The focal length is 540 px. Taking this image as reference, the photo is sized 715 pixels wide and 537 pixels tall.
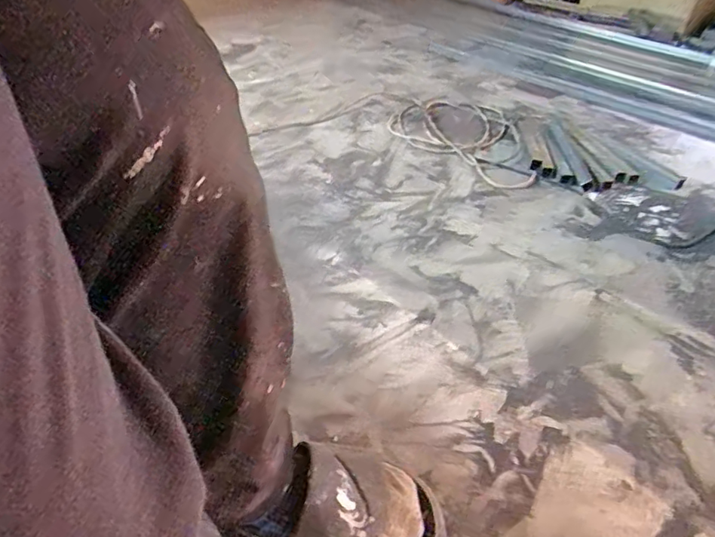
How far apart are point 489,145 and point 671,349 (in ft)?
1.881

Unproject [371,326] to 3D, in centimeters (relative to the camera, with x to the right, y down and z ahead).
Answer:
(2.0, 8.4, 77.0)

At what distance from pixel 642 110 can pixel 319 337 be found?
39.01 inches

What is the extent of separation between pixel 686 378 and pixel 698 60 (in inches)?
43.27

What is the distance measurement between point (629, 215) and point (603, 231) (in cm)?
6.9

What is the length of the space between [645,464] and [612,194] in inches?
21.68

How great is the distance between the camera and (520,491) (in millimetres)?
585

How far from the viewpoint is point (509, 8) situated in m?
1.640

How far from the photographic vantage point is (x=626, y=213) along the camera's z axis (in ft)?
3.171

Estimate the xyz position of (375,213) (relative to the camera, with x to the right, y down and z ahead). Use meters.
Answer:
(0.032, -0.099, 0.972)

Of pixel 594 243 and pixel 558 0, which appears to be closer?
pixel 594 243

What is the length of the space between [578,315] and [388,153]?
1.750 ft

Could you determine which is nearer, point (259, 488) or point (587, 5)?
point (259, 488)

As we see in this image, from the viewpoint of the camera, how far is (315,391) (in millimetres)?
662

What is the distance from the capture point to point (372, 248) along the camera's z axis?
0.911m

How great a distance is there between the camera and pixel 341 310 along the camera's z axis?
0.796m

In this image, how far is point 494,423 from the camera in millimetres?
649

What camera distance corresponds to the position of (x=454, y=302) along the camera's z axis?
802 millimetres

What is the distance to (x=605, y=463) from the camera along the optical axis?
0.613m

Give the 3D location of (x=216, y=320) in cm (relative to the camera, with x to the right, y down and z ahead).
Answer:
(-7.8, 2.9, 29.8)

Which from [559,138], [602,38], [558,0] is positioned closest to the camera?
[559,138]

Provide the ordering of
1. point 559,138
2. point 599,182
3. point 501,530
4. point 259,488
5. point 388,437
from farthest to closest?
point 559,138 → point 599,182 → point 388,437 → point 501,530 → point 259,488
